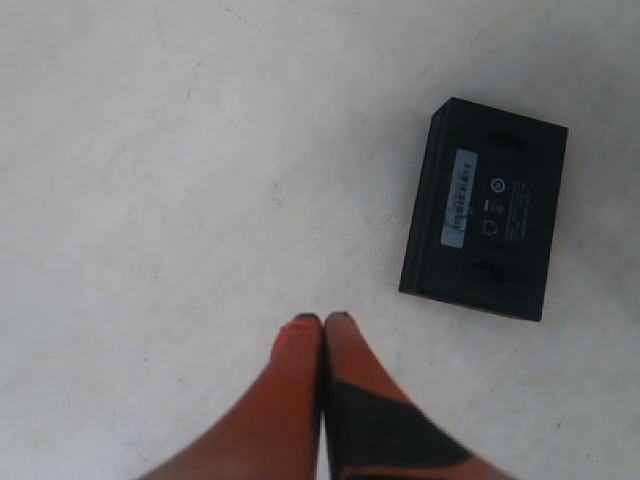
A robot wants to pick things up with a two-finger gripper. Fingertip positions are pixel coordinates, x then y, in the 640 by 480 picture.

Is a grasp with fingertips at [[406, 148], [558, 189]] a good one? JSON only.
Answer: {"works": true}

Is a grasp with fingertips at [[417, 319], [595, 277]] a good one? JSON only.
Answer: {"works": false, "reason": "slips"}

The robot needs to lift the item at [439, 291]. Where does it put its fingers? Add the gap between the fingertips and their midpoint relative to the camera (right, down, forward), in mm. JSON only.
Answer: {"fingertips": [[392, 192], [556, 232]], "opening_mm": 75, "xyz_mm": [68, -2, 214]}

